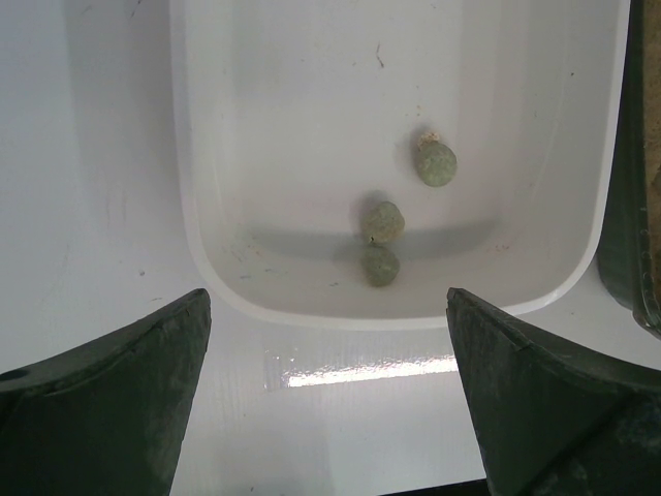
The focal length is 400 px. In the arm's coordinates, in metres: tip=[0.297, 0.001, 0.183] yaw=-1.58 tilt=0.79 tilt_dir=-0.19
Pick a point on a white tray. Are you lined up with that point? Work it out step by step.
White tray: pixel (306, 98)
Spot straight below the gripper: (293, 251)
Offset right in the image ≈ 0.012 m
Offset up in the image ≈ 0.115 m
Image right, in the arm's axes = (cos(yaw), sin(yaw)) = (cos(-1.58), sin(-1.58)) = (-0.009, -1.000)
Image up, in the arm's axes = (-sin(yaw), cos(yaw)) = (1.000, -0.009)
Move = offset right * image right + offset up * image up = 0.012 * (-0.009, -1.000) + 0.115 * (1.000, -0.009) = (0.115, -0.013) m
Target = tip + move = (0.297, 0.001) + (0.115, -0.013) = (0.412, -0.012) m
Length of the move = sqrt(0.115^2 + (-0.013)^2) = 0.116 m
Lined up (within 0.02 m)? 0.116 >= 0.02, so no
